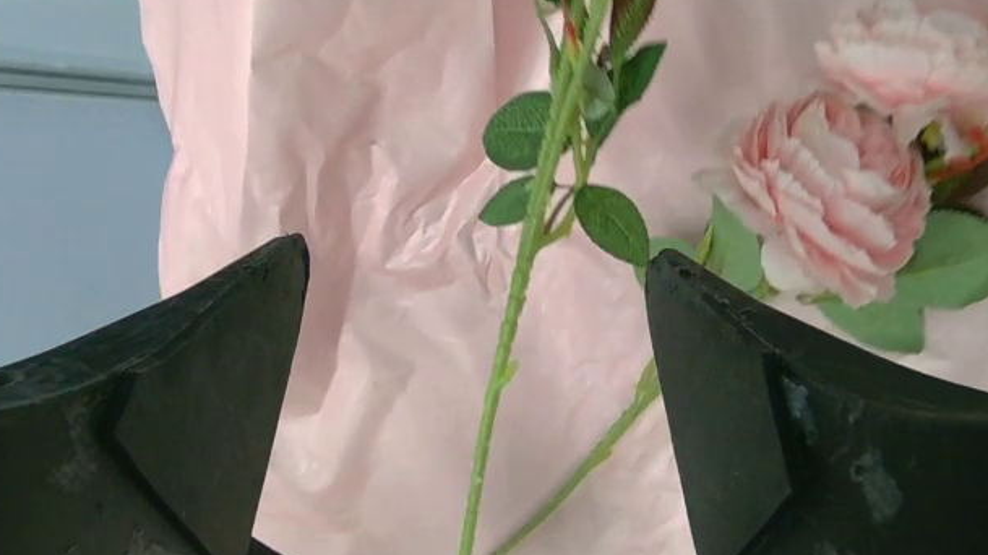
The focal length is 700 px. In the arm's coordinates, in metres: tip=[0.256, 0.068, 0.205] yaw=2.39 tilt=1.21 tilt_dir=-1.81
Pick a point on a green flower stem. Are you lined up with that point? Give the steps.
Green flower stem: pixel (567, 101)
Spot straight below the gripper: (790, 246)
Gap right in the picture ≈ -0.031 m
Gap up in the picture ≈ 0.044 m
Picture right, in the arm's axes = (cos(yaw), sin(yaw)) = (cos(2.39), sin(2.39)) = (-0.731, 0.683)
Picture up, in the arm's axes = (-sin(yaw), cos(yaw)) = (-0.683, -0.731)
Move = gap right × picture right + gap up × picture up = -0.031 × (-0.731, 0.683) + 0.044 × (-0.683, -0.731) = (-0.007, -0.053) m
Goal = tip + move = (0.256, 0.068) + (-0.007, -0.053) = (0.249, 0.015) m
Distance to move = √((-0.007)² + (-0.053)²) = 0.053 m
Lined up (within 0.02 m)? 0.053 ≥ 0.02, so no
